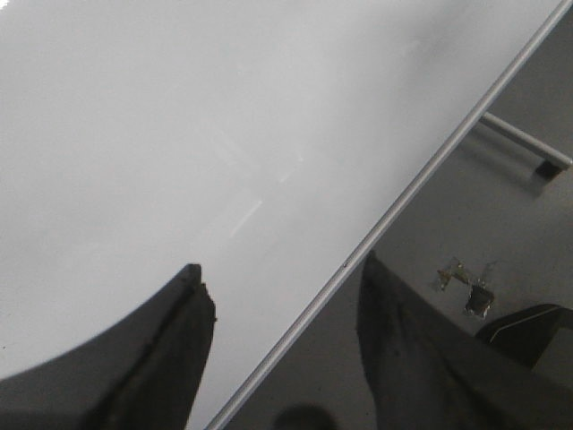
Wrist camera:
**Work out how far the spot at pixel x=466, y=110 is from the camera's viewpoint.**
approx. 49.5 centimeters

**Which is closest to the camera between the spot at pixel x=4, y=375 and the spot at pixel x=524, y=140?**
the spot at pixel x=4, y=375

**How long would a straight line from the spot at pixel x=4, y=375 to the spot at pixel x=341, y=83 be?**
approx. 33.8 centimeters

**Can you tell me which is farther away, the spot at pixel x=239, y=89 or the spot at pixel x=477, y=157?**
the spot at pixel x=477, y=157

**Of the two, the spot at pixel x=419, y=179 and the spot at pixel x=341, y=83, which is closest to the camera?**
the spot at pixel x=341, y=83

**what's the real distance the spot at pixel x=466, y=110 to the spot at pixel x=477, y=157**
approx. 79.6 centimeters

